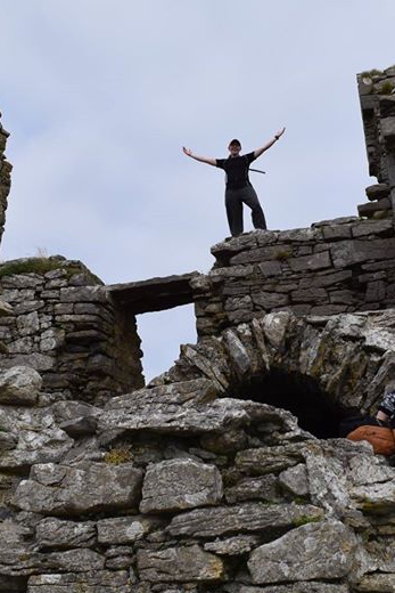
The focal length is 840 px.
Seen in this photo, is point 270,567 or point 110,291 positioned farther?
point 110,291

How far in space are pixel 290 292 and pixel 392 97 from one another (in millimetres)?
2991

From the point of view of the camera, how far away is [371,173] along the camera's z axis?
1253cm

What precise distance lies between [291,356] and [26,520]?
10.7 feet

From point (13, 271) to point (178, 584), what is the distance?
9902mm

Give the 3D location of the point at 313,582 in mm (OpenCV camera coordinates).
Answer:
(561, 1371, 4114)

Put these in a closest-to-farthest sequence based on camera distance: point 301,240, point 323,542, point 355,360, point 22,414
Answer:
point 323,542, point 22,414, point 355,360, point 301,240

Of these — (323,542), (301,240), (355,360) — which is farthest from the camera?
(301,240)

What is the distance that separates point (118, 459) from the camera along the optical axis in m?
4.80

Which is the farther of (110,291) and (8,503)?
(110,291)

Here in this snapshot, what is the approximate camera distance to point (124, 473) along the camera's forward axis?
465 centimetres

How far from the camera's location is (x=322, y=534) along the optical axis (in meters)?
4.19

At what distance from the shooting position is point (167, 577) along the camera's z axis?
432 centimetres

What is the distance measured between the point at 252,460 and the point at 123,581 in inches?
35.8

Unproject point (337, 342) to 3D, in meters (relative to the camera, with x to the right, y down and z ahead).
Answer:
(1.17, 0.38, 7.06)

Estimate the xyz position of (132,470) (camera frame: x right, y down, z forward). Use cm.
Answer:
(-35, 95, 466)

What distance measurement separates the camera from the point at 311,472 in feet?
14.6

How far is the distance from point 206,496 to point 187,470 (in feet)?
0.59

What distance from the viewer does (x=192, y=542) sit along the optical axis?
439 centimetres

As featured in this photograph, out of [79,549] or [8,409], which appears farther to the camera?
[8,409]

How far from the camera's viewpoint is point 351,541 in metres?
4.19

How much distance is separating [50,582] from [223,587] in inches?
35.7

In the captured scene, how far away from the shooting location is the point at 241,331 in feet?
25.5
